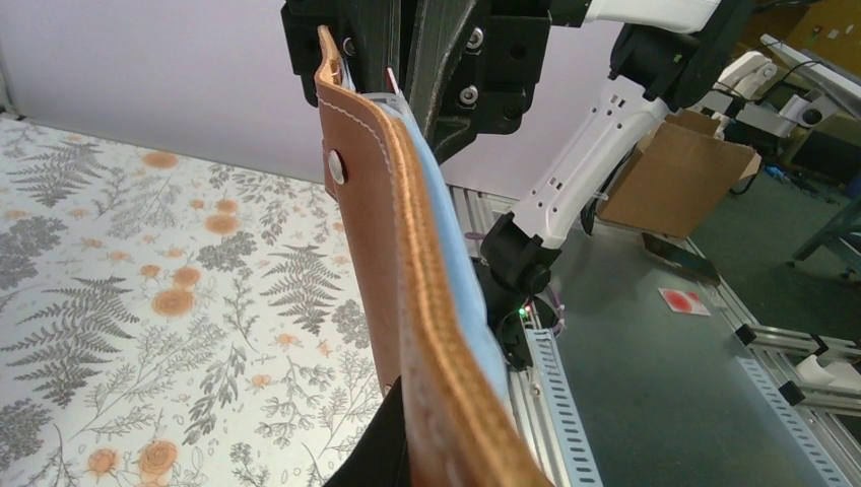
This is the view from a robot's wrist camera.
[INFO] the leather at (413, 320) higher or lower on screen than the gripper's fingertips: higher
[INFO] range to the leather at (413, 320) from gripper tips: 3.8 centimetres
